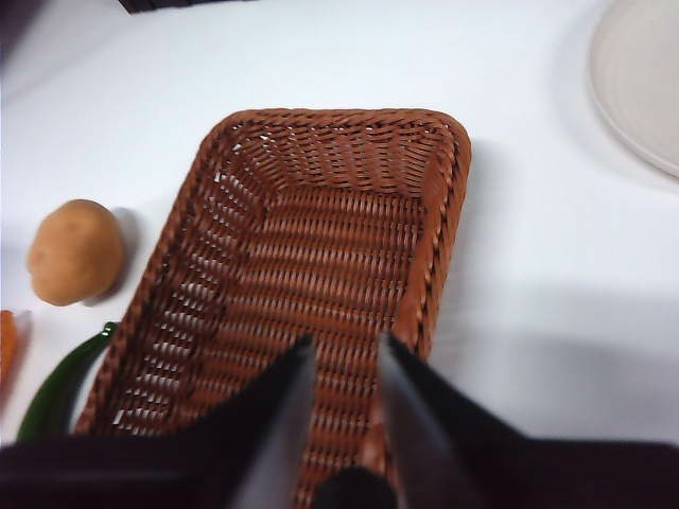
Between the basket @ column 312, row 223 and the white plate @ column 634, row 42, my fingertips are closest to the basket.
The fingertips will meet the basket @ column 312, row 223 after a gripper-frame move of 1.1 inches left, 1.6 inches down and 9.8 inches forward.
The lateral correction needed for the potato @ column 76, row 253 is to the left.
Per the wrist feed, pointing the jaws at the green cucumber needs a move down.
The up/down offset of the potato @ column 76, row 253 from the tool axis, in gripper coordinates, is 2.4 inches down.
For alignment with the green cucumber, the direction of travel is left.
